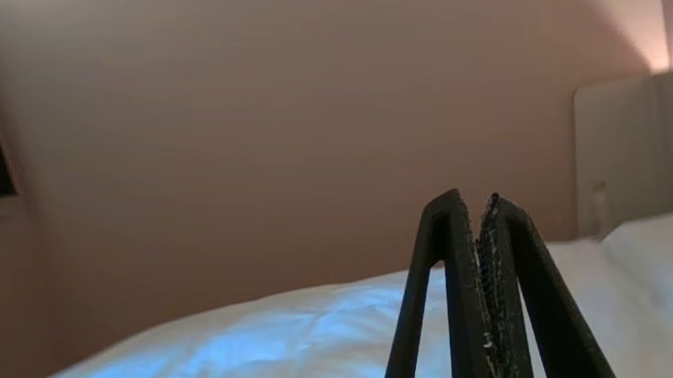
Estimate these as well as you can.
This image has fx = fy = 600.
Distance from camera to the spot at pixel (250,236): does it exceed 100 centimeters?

Yes.

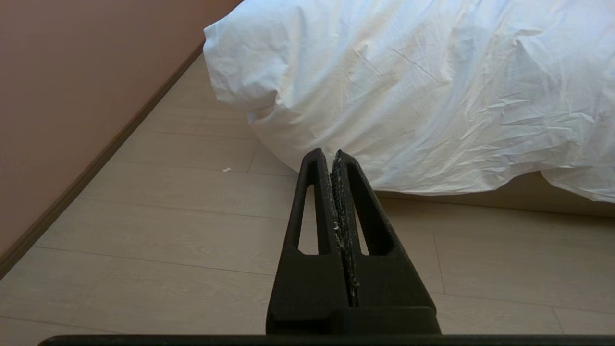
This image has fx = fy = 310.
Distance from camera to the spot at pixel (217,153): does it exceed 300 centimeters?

No.

